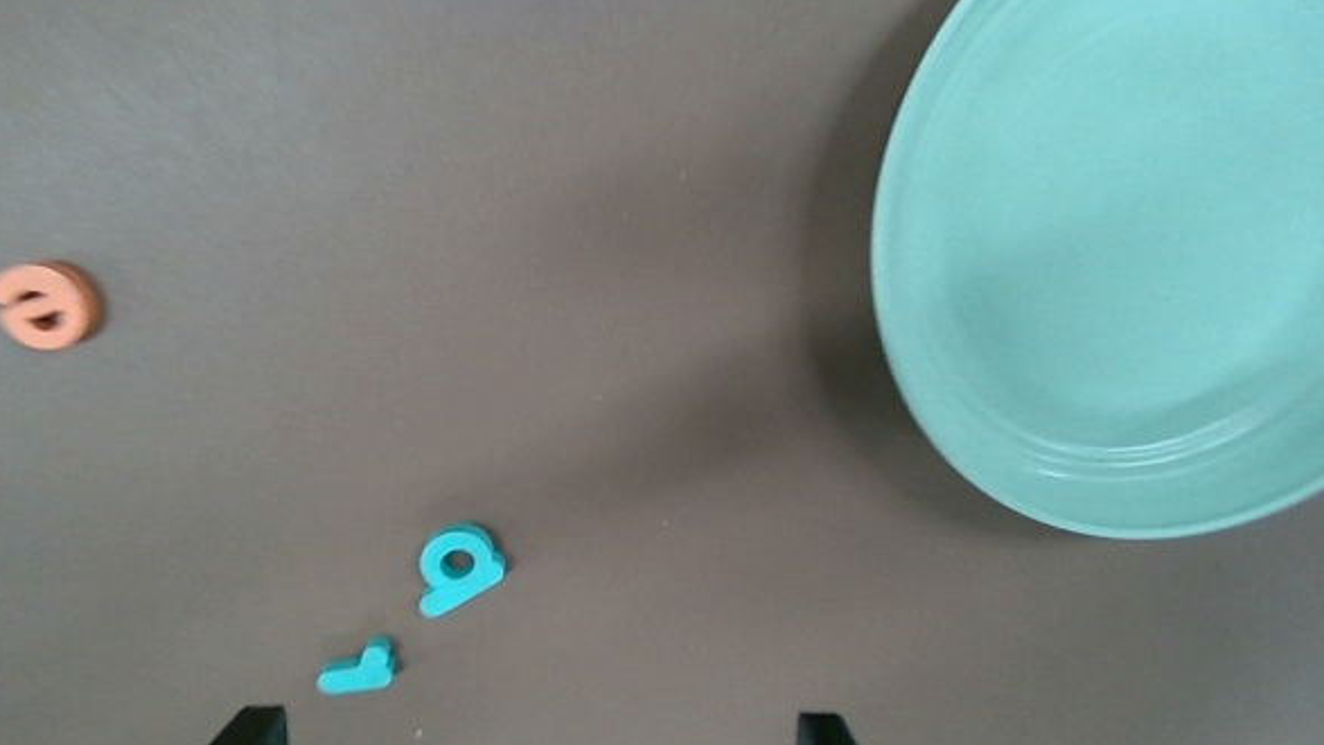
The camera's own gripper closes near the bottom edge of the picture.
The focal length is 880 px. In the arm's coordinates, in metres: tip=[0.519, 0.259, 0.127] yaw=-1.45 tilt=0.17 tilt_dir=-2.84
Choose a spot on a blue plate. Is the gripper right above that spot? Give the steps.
Blue plate: pixel (1101, 213)
Going straight down, the gripper lands at: (558, 483)
Gap right in the image ≈ 0.168 m
Gap up in the image ≈ 0.086 m
Image right, in the arm's axes = (cos(yaw), sin(yaw)) = (cos(-1.45), sin(-1.45)) = (0.121, -0.993)
Image up, in the arm's axes = (-sin(yaw), cos(yaw)) = (0.993, 0.121)
Move = gap right × image right + gap up × image up = 0.168 × (0.121, -0.993) + 0.086 × (0.993, 0.121) = (0.106, -0.156) m
New position = tip + move = (0.519, 0.259) + (0.106, -0.156) = (0.625, 0.103) m
Length of the move = √(0.106² + (-0.156)²) = 0.189 m
Lined up (within 0.02 m)? 0.189 ≥ 0.02, so no
